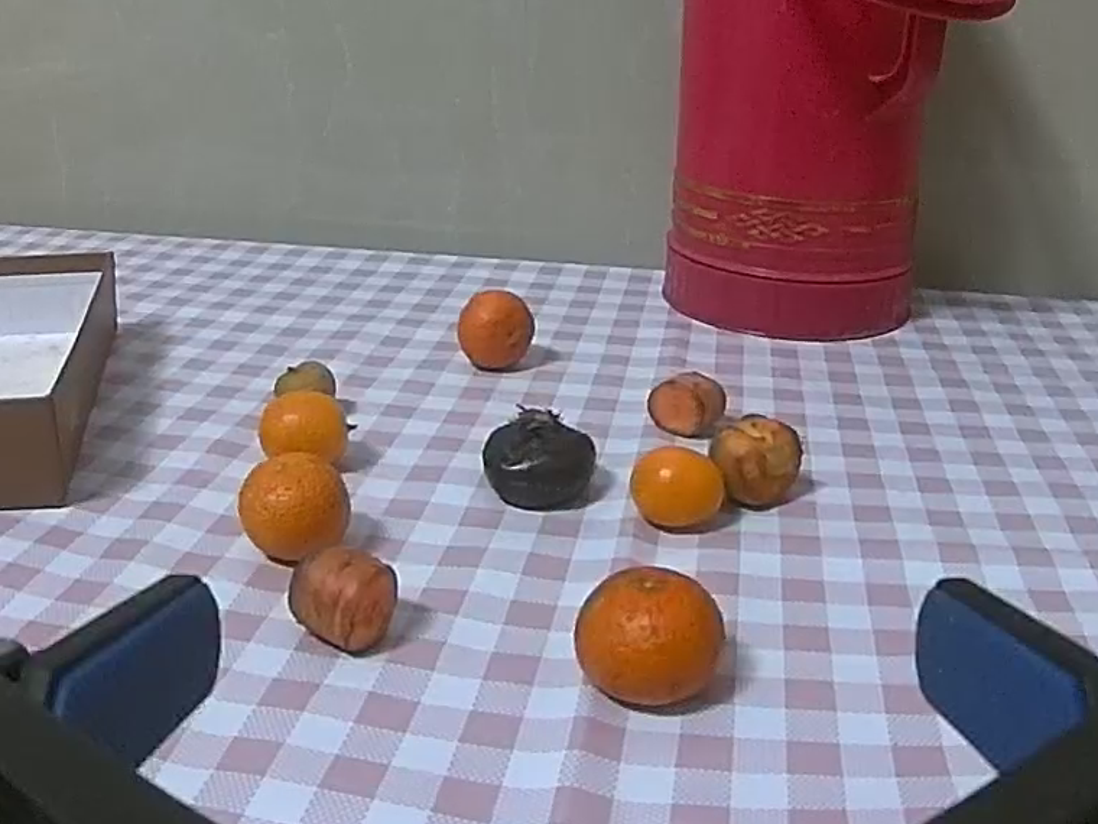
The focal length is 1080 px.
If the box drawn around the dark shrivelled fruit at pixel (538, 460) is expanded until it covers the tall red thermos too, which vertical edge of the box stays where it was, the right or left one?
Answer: left
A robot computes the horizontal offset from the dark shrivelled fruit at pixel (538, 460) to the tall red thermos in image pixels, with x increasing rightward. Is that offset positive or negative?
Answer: positive
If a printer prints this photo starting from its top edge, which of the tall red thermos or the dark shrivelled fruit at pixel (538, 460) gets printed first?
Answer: the tall red thermos
